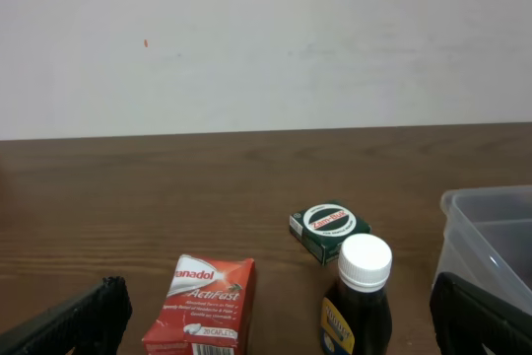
The left/right displacement of the bottle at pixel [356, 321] relative to the tool tip is 5.3cm right.
Measured left/right from the fingertips, the small green box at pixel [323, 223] sits 5.5cm right.
Measured against the claw, the white cap lies right.
Looking through the camera, the white cap is about 18.2cm away.
To bring the jaws onto the bottle vertically in the wrist view, the gripper should travel 9.5cm down.
Along the camera's viewing axis, the small green box is 34.4cm out.
